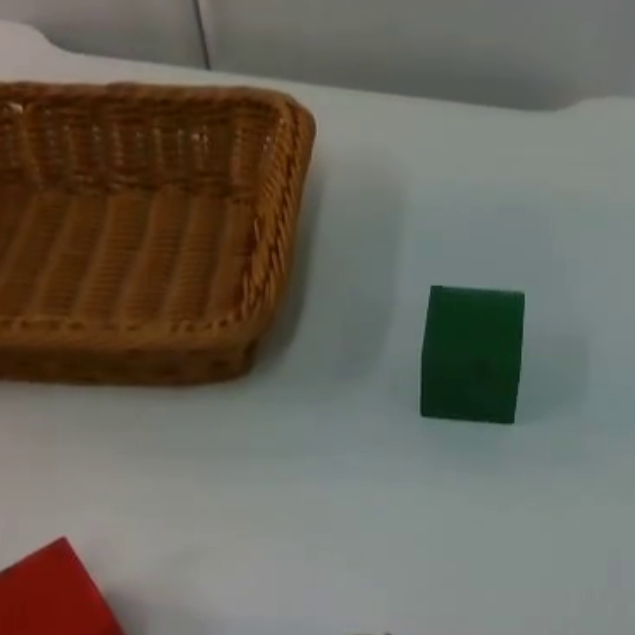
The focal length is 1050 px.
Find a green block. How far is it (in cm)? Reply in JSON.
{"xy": [470, 362], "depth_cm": 50.1}
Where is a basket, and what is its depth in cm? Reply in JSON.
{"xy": [92, 233], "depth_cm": 60.9}
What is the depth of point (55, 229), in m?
0.61
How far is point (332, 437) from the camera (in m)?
0.53
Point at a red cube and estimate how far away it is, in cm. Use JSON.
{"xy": [47, 632], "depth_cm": 40.9}
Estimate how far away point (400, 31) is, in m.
0.71
